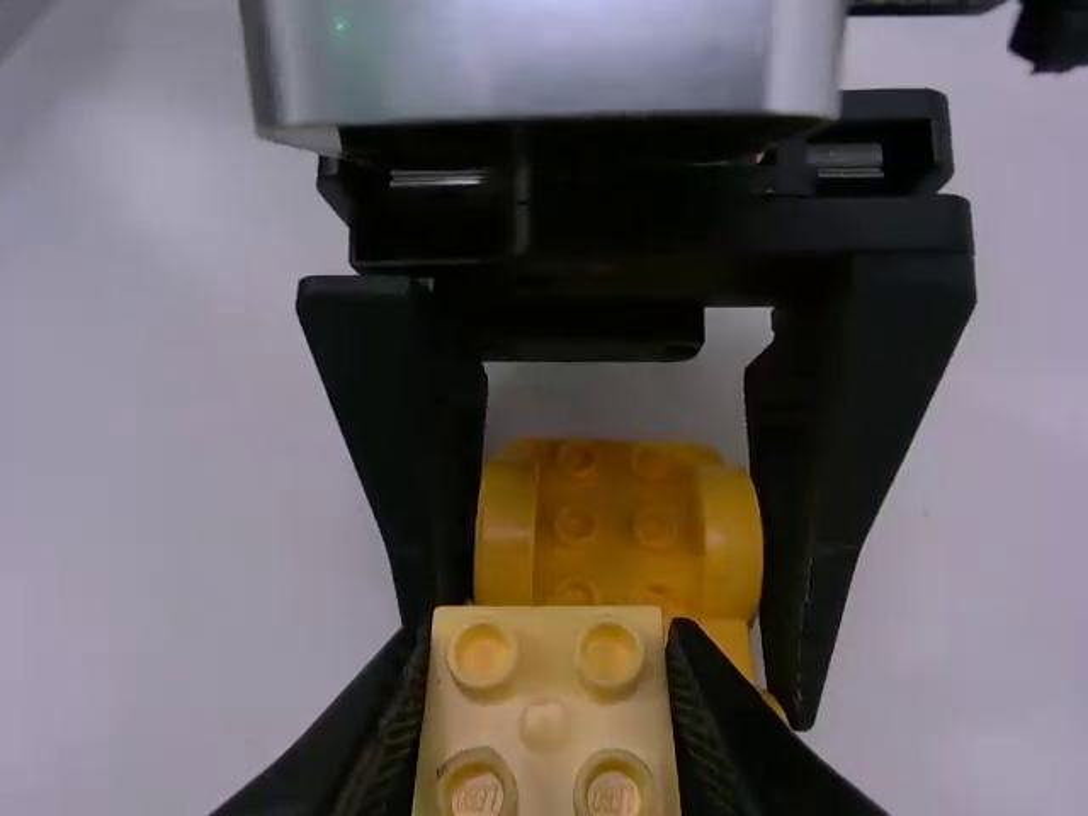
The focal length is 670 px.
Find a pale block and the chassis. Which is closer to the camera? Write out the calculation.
Pale block: pixel (544, 723), depth ≈ 8.5 cm
Chassis: pixel (621, 532), depth ≈ 13.3 cm
Depths: 8.5 < 13.3
Answer: pale block
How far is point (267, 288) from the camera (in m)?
0.21
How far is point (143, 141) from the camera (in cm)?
25.1
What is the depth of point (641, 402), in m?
0.18
